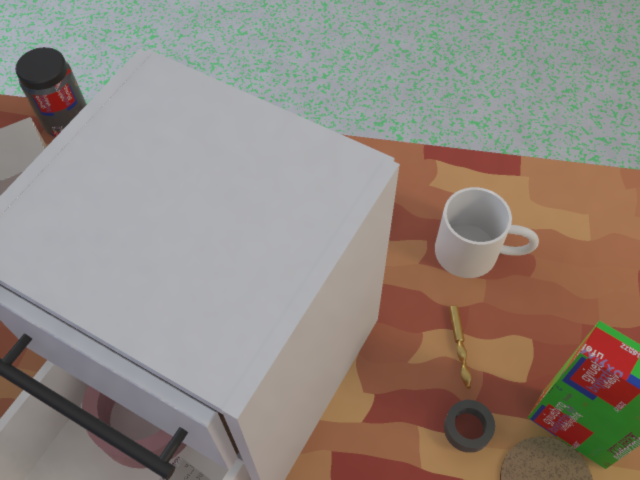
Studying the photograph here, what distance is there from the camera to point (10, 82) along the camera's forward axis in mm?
2172

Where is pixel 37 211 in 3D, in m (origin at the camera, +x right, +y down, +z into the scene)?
(-0.210, -0.021, 0.539)

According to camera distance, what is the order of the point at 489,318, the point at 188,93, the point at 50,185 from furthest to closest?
the point at 489,318 → the point at 188,93 → the point at 50,185

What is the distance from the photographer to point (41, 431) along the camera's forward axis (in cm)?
70.0

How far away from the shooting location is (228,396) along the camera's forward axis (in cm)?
46.6

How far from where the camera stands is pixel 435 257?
84.8cm

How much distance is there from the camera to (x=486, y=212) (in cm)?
83.1

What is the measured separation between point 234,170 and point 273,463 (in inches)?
10.27

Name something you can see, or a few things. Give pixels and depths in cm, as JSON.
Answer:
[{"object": "jar", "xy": [50, 88], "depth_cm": 86.7}]

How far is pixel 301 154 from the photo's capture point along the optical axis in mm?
563

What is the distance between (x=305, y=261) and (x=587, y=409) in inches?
12.62

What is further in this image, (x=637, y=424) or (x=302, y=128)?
(x=637, y=424)

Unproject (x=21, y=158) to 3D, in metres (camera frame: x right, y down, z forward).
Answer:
(-0.336, -0.092, 0.815)

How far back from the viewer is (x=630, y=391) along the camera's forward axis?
0.588m

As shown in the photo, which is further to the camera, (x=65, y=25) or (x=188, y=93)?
(x=65, y=25)

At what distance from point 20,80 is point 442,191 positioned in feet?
1.722

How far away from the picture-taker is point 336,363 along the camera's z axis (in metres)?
0.695

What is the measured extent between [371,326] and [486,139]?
4.501 feet
